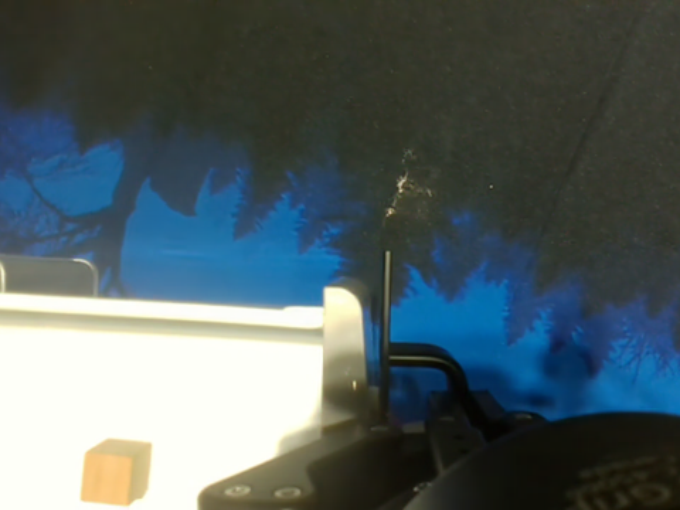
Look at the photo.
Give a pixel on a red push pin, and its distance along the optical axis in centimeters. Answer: Not in frame.
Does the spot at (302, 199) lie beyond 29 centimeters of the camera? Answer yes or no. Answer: Yes.
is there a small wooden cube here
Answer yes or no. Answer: Yes.
